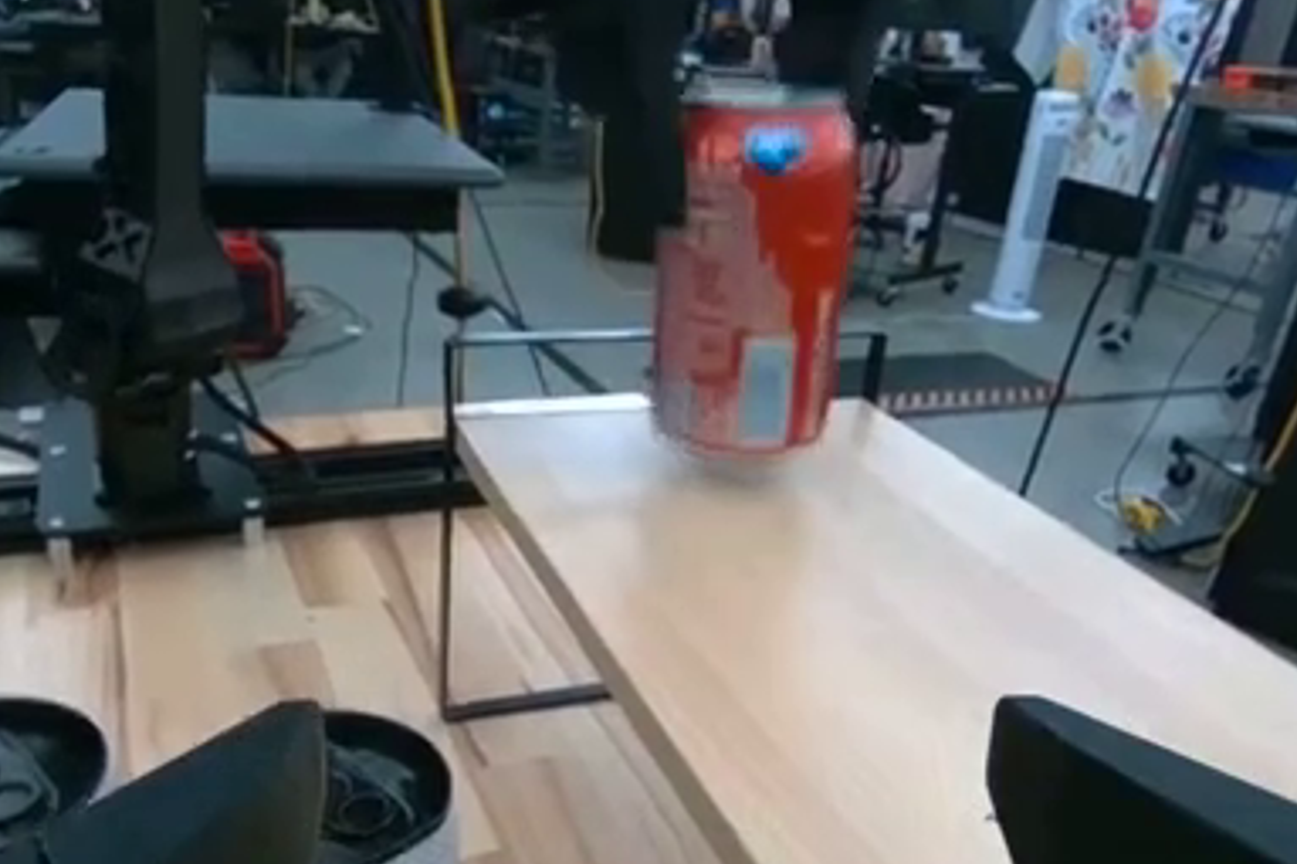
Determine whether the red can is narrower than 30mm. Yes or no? No
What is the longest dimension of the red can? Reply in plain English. I'd say 129mm.
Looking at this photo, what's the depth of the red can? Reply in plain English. 364mm or so.
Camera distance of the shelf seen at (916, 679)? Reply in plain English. Depth: 300mm.
